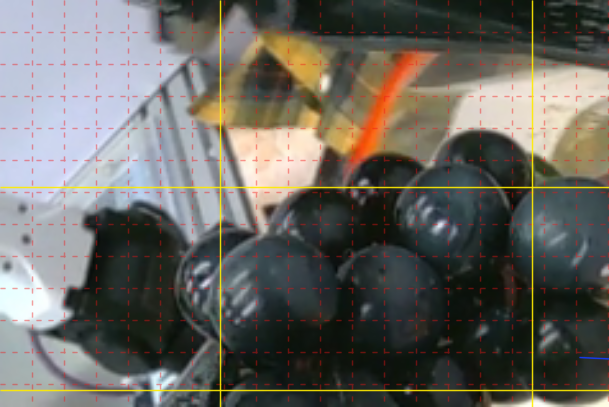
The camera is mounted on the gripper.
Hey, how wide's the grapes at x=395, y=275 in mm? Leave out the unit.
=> 16
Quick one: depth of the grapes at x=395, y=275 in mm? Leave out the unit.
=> 125
